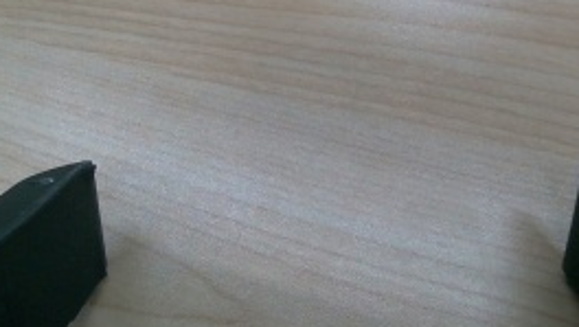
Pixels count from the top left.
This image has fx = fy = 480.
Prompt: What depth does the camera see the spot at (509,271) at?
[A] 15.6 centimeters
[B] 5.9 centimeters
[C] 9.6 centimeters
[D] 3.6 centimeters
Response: [C]

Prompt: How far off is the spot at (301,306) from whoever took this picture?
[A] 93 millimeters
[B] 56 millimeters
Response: [A]

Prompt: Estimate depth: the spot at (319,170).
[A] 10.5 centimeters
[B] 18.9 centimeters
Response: [A]

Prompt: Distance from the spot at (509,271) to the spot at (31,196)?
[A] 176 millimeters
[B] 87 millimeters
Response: [B]

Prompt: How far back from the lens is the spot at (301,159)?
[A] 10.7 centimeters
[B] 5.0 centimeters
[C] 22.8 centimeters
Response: [A]

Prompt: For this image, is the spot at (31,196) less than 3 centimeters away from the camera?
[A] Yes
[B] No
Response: [B]

